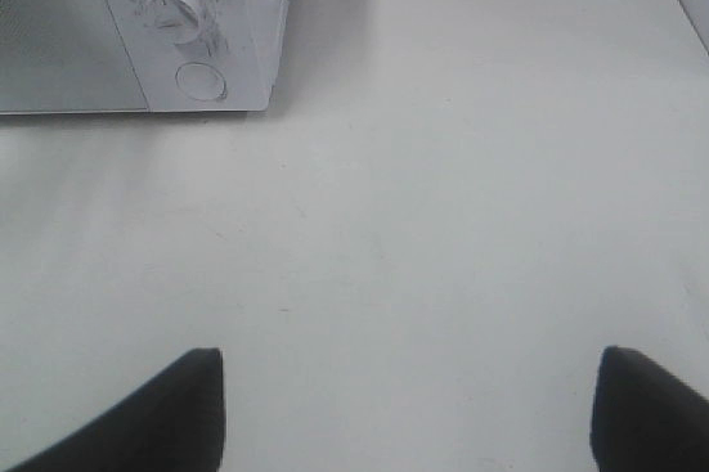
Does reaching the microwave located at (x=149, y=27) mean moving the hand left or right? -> Pretty sure it's left.
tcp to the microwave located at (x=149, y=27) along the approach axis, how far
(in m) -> Roughly 0.37 metres ahead of the tips.
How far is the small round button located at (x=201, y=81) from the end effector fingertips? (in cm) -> Looks like 43 centimetres.
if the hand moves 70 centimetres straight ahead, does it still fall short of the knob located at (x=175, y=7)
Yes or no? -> no
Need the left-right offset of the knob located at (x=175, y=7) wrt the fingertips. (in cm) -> My estimate is 15 centimetres left.
